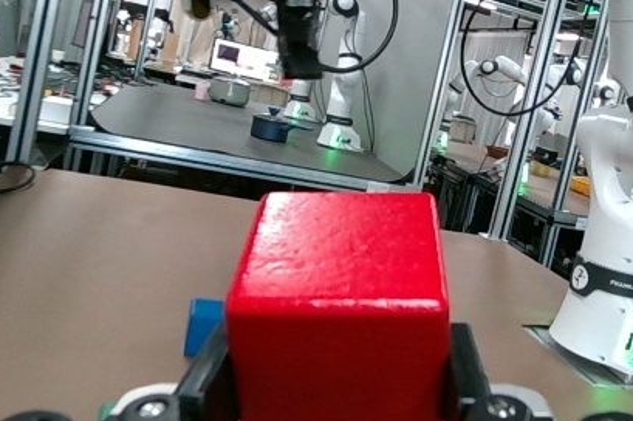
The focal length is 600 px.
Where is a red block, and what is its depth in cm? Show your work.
Position in the image: (338, 307)
Endpoints: (226, 324), (448, 324)
Apparent size = 448 - 226 = 222 px
Actual size ≈ 4.8 cm
Depth = focal length * actual size / apparent size = 600 * 4.8 / 222 = 13.0 cm
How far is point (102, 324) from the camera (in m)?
0.694
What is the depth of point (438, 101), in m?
2.135
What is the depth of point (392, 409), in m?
0.136
